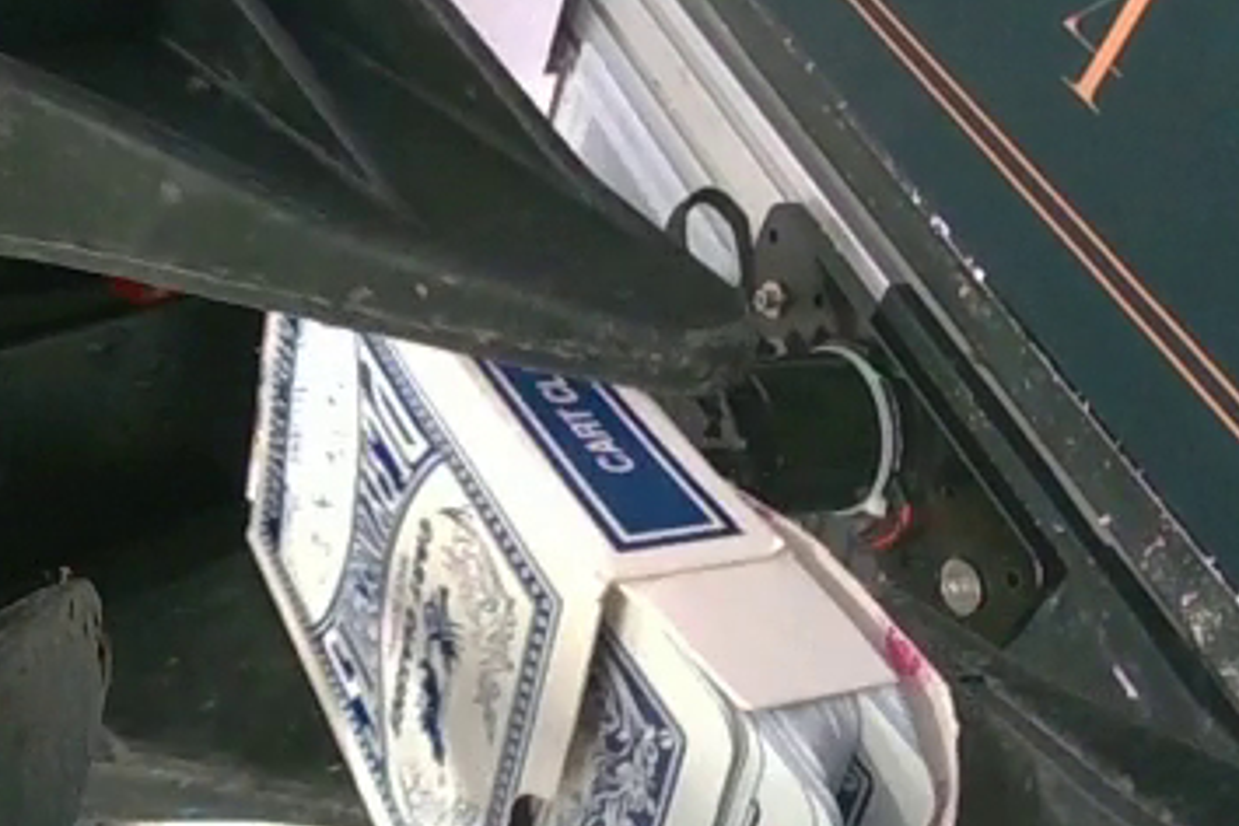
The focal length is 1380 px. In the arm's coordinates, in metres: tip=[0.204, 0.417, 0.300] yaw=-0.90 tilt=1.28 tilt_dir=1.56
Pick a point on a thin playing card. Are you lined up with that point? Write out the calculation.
Thin playing card: pixel (446, 652)
Going straight down, the gripper lands at: (467, 612)
Offset right in the image ≈ 0.009 m
Offset up in the image ≈ -0.001 m
Image right, in the arm's axes = (cos(yaw), sin(yaw)) = (cos(-0.90), sin(-0.90)) = (0.622, -0.783)
Image up, in the arm's axes = (-sin(yaw), cos(yaw)) = (0.783, 0.622)
Move = offset right × image right + offset up × image up = 0.009 × (0.622, -0.783) + (-0.001) × (0.783, 0.622) = (0.005, -0.008) m
Goal = tip + move = (0.204, 0.417) + (0.005, -0.008) = (0.209, 0.409) m
Distance to move = √(0.005² + (-0.008)²) = 0.009 m
Lined up (within 0.02 m)? 0.009 < 0.02, so yes
